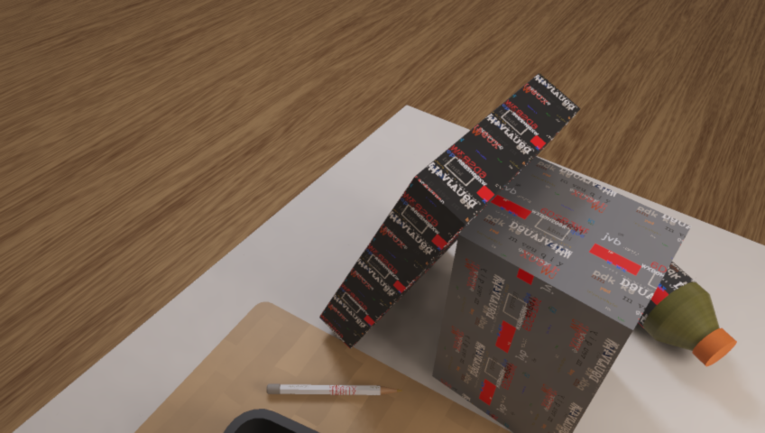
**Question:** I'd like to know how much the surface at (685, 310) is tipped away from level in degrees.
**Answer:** 44°

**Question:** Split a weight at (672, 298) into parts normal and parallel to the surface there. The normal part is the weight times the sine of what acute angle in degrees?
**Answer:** 58°

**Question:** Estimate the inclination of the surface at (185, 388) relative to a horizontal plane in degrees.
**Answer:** 0°

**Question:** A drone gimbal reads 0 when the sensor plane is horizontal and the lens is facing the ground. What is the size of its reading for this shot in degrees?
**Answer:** 46°

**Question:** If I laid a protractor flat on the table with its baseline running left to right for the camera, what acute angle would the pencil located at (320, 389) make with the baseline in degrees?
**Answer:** 0°

